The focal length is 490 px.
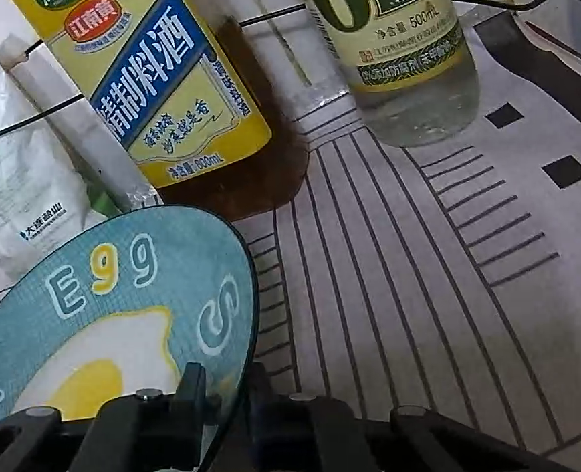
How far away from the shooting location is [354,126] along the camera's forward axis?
27.4 centimetres

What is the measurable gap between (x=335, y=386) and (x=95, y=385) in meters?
0.100

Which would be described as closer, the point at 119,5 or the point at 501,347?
the point at 501,347

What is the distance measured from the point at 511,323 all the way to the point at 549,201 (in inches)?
2.18

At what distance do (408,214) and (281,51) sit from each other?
0.462ft

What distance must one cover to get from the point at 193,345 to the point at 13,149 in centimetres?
16.8

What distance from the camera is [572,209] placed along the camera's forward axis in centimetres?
16.1

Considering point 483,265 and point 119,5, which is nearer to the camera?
point 483,265

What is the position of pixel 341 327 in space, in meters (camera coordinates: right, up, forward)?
(0.018, -0.032, 0.174)

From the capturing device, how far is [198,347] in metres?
0.174

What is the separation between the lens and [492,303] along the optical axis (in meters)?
0.151

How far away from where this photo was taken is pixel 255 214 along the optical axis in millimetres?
253

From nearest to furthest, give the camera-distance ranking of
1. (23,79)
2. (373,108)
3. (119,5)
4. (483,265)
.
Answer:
1. (483,265)
2. (119,5)
3. (373,108)
4. (23,79)

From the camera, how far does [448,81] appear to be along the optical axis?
0.711ft

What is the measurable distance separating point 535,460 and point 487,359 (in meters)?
0.069

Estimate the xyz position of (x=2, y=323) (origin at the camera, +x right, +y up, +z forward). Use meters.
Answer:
(-0.153, -0.046, 0.234)

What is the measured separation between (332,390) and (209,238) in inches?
2.98

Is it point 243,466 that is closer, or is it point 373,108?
point 243,466

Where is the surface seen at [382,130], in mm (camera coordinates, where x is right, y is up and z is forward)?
(46, 52, 241)

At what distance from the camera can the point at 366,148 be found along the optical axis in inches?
9.96

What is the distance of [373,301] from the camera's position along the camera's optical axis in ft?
0.580

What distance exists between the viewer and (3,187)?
252 millimetres

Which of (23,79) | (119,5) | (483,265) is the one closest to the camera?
(483,265)
